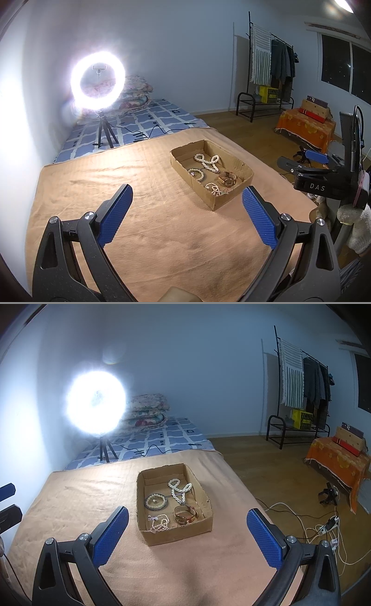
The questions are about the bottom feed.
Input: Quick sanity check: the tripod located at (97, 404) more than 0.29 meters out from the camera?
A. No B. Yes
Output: B.
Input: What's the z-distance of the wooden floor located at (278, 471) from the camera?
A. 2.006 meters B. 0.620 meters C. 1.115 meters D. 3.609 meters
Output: C.
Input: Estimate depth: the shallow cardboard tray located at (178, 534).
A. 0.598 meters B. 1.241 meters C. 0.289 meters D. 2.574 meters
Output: C.
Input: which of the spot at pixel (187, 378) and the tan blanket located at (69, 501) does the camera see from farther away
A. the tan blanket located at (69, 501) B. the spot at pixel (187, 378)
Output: B.
